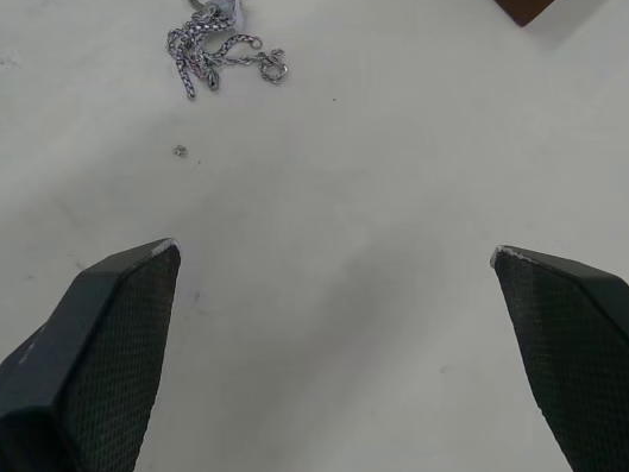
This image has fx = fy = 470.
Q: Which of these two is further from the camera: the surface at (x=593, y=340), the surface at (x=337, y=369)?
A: The surface at (x=337, y=369).
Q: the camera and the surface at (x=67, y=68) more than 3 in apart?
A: Yes.
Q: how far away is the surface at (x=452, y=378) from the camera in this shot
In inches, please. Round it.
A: Approx. 6 in.
